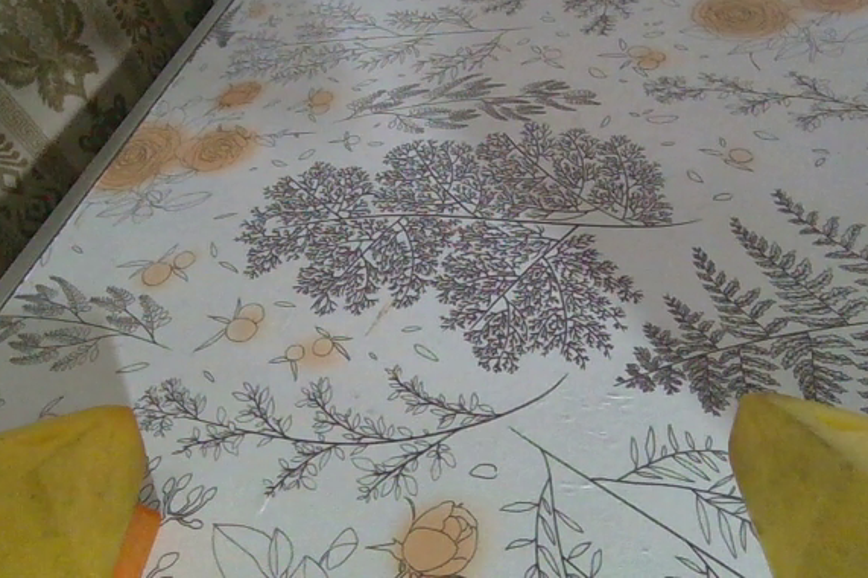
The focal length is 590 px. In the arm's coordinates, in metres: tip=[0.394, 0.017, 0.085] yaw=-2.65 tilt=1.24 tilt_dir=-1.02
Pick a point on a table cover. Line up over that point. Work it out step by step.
Table cover: at (511, 183)
Going straight down, the gripper lands at: (477, 551)
Offset right in the image ~ 0.020 m
Offset up in the image ~ 0.121 m
Image right, in the arm's axes = (cos(yaw), sin(yaw)) = (cos(-2.65), sin(-2.65)) = (-0.882, -0.472)
Image up, in the arm's axes = (-sin(yaw), cos(yaw)) = (0.472, -0.882)
Move = offset right * image right + offset up * image up = 0.020 * (-0.882, -0.472) + 0.121 * (0.472, -0.882) = (0.039, -0.116) m
Target = tip + move = (0.394, 0.017) + (0.039, -0.116) = (0.433, -0.099) m
Distance to move = sqrt(0.039**2 + (-0.116)**2) = 0.122 m
Lined up already (within 0.02 m)? 0.122 >= 0.02, so no
